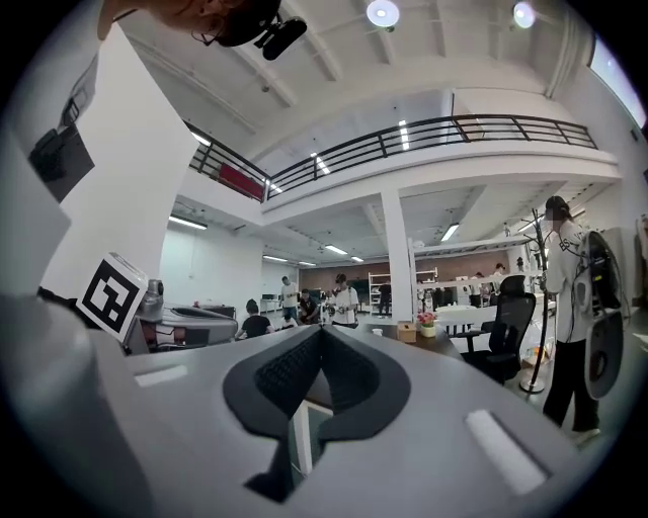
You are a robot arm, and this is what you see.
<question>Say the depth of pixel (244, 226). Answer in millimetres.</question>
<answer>3372 mm</answer>
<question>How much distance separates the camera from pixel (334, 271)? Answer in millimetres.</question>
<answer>5208 mm</answer>
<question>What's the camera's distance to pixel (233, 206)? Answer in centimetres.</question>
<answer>239.7 cm</answer>
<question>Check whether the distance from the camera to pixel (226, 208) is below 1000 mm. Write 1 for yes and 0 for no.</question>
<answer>0</answer>
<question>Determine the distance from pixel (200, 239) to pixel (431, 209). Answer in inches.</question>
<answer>187.0 in</answer>
